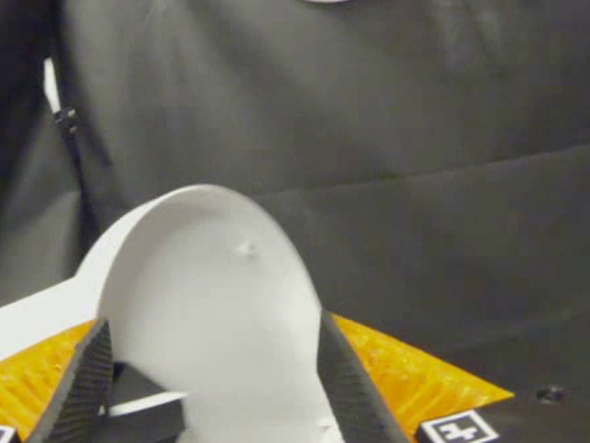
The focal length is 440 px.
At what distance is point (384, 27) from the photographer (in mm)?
579

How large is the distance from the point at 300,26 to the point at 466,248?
47.4 centimetres

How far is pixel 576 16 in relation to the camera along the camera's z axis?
53.6 centimetres

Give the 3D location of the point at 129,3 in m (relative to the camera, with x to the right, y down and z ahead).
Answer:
(-0.253, -0.390, 0.569)

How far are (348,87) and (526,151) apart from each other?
31.3cm

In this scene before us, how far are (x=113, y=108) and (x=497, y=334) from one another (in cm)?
78.5

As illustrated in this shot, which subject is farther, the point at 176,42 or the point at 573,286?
the point at 573,286

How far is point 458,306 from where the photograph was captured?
27.47 inches

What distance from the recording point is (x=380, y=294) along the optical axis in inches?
27.43

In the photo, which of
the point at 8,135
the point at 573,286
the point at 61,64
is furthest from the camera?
the point at 573,286

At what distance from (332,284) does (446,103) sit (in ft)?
1.196

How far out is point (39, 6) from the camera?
1.620ft

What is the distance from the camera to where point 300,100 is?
0.619 m

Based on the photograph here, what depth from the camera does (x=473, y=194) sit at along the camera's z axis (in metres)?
0.646

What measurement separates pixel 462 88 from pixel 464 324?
44.4cm

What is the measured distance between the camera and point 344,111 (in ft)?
2.037

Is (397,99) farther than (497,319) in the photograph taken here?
No

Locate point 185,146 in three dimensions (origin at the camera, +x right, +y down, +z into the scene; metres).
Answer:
(-0.165, -0.130, 0.637)

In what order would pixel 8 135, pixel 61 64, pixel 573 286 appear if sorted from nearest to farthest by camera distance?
pixel 8 135 → pixel 61 64 → pixel 573 286

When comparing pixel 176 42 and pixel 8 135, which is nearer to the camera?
pixel 8 135

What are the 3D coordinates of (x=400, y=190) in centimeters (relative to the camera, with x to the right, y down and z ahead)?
(16.1, -5.0, 65.1)

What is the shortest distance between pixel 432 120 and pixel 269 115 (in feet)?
0.807

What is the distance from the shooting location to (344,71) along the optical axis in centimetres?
60.4
